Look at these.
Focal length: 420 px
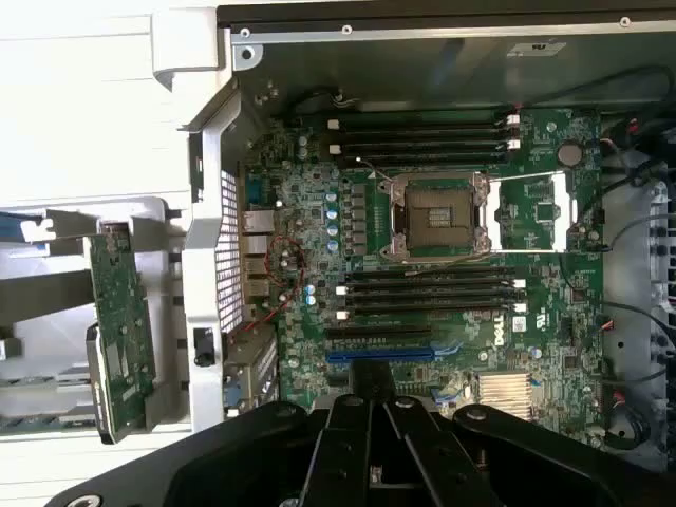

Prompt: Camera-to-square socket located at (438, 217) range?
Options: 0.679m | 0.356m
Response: 0.356m

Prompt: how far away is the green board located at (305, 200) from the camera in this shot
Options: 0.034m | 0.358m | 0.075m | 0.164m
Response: 0.358m

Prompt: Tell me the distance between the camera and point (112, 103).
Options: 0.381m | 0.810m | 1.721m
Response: 0.381m

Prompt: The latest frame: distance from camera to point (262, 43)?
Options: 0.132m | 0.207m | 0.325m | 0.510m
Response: 0.207m

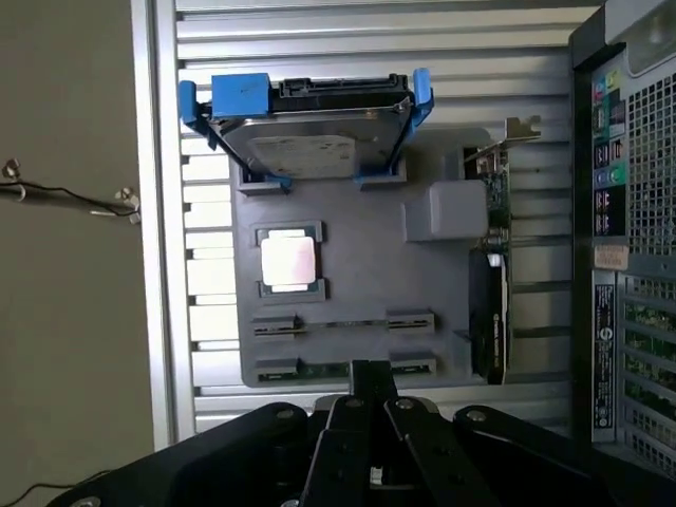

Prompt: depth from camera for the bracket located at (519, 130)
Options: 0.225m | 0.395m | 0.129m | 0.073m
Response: 0.225m

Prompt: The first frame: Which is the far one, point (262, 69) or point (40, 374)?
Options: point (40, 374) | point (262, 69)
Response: point (40, 374)

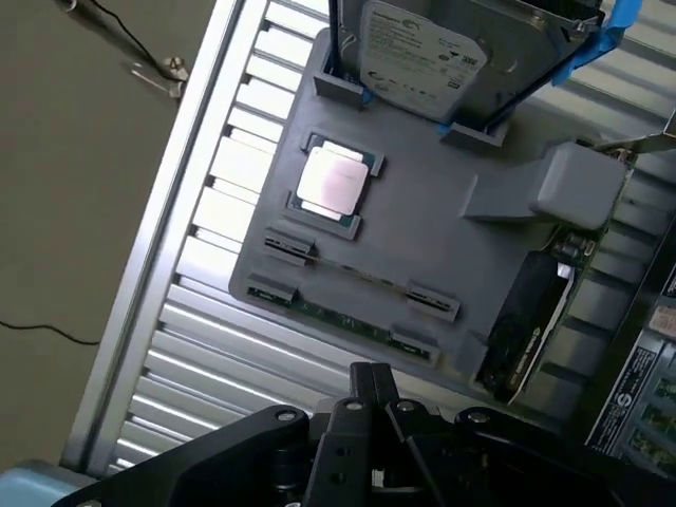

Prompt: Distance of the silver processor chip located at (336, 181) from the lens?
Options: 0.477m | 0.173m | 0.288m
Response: 0.288m

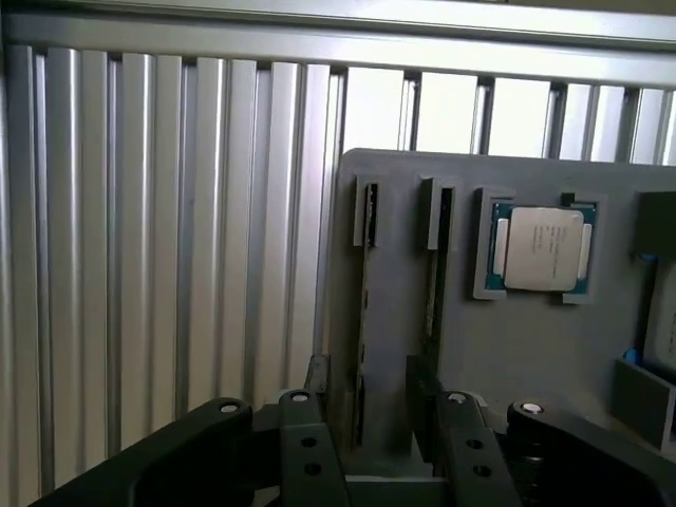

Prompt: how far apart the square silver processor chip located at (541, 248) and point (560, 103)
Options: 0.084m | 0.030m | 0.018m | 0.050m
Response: 0.084m

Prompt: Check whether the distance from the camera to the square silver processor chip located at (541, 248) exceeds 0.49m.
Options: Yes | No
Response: No

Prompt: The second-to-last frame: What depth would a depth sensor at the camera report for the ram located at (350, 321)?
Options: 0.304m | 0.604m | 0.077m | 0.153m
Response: 0.304m

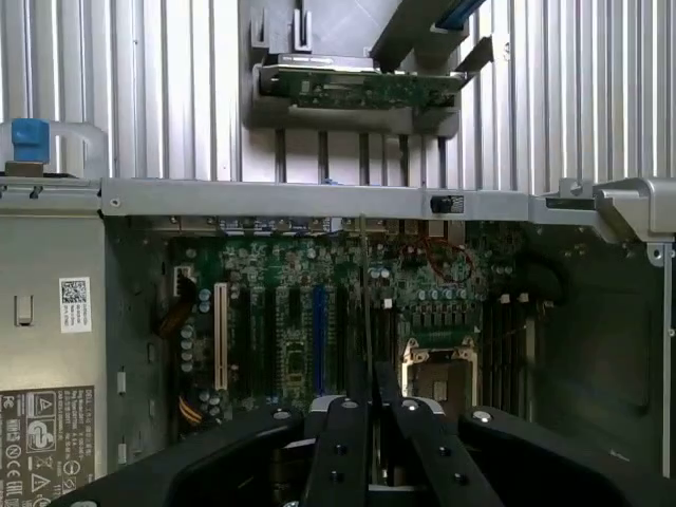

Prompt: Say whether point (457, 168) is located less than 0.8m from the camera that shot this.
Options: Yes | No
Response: Yes

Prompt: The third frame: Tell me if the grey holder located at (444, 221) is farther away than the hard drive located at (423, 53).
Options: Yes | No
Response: Yes

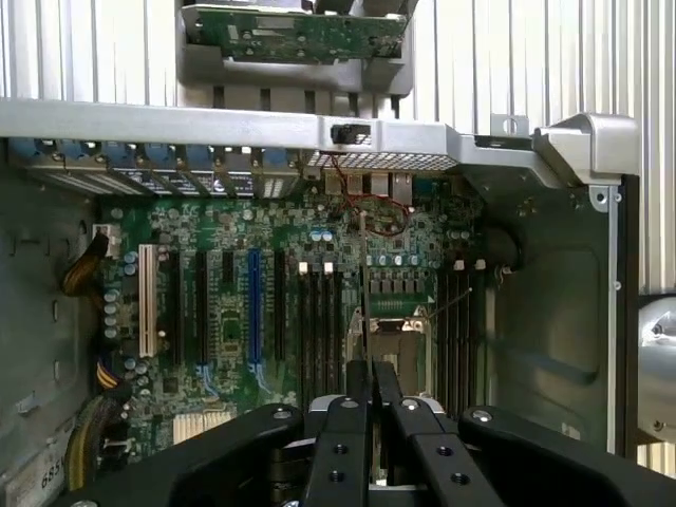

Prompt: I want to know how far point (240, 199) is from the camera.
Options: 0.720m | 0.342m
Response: 0.342m

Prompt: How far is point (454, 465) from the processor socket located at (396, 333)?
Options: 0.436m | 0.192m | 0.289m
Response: 0.289m

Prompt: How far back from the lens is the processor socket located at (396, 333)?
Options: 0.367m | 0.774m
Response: 0.367m

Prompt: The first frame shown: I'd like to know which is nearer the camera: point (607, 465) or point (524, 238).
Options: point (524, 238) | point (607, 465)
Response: point (607, 465)

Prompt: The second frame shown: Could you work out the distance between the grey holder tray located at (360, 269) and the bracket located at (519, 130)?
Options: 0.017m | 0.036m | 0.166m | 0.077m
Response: 0.166m

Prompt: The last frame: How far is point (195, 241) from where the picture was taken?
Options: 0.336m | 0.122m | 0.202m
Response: 0.336m

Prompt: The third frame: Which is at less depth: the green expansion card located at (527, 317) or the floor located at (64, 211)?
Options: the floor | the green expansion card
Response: the green expansion card

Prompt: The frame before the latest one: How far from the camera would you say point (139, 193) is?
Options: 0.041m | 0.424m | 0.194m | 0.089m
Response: 0.194m

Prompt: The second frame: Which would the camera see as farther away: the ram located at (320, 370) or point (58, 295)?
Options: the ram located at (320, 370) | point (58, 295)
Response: point (58, 295)

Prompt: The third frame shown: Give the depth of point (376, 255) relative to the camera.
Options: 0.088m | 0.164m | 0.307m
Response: 0.307m

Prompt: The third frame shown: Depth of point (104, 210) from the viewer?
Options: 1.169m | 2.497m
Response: 1.169m

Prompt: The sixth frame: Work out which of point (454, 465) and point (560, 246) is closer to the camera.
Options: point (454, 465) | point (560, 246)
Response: point (454, 465)

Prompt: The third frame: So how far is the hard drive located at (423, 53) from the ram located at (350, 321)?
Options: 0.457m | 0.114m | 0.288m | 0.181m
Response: 0.181m

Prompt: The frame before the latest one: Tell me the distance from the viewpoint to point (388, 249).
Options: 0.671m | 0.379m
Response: 0.379m

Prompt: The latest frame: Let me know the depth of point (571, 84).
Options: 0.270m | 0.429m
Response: 0.429m

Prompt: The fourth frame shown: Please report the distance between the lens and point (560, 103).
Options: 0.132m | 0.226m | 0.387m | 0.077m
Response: 0.226m

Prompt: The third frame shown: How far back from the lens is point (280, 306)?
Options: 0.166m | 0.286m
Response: 0.286m

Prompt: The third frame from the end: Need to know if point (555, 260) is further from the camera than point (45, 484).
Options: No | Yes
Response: No

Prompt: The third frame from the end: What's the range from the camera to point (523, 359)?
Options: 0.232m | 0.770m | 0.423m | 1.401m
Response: 0.232m

